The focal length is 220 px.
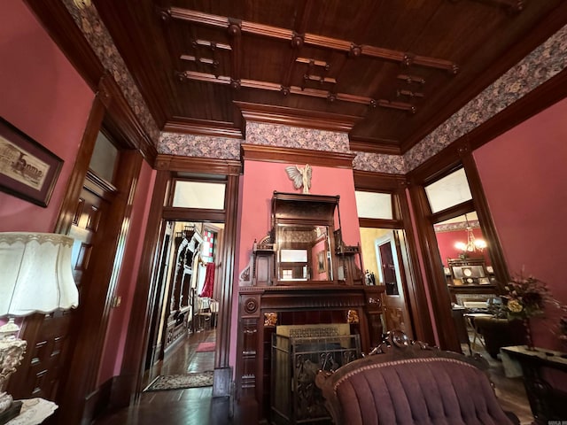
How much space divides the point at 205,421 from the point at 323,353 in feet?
4.12

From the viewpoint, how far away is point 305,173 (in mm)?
3105

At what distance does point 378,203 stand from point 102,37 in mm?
4180

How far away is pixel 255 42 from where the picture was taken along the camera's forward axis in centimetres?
246

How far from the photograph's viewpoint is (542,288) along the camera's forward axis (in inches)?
82.7

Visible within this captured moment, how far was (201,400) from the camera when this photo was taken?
7.95 feet

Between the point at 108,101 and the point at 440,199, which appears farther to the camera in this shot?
the point at 440,199

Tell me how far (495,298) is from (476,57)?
282 centimetres

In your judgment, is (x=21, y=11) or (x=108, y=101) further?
(x=108, y=101)

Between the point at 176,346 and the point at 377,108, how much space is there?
19.0ft

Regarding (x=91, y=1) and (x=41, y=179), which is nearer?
(x=41, y=179)

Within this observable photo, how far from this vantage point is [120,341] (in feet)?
8.47

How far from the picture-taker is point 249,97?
10.3 feet

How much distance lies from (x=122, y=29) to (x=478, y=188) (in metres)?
4.37

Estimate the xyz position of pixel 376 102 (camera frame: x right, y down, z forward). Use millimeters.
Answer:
(1385, -1635, 3283)

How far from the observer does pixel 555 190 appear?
2.15 metres

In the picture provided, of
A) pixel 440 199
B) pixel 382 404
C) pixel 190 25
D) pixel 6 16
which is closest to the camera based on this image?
pixel 382 404

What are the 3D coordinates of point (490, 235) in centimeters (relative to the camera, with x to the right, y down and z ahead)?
(249, 28, 266)

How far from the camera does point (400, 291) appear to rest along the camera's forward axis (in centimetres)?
368

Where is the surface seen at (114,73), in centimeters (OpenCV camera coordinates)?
(-171, -141, 224)

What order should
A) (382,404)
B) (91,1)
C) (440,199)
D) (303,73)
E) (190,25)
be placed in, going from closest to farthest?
(382,404) → (91,1) → (190,25) → (303,73) → (440,199)

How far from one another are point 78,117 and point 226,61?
1673 millimetres

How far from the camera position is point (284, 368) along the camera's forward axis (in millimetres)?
2080
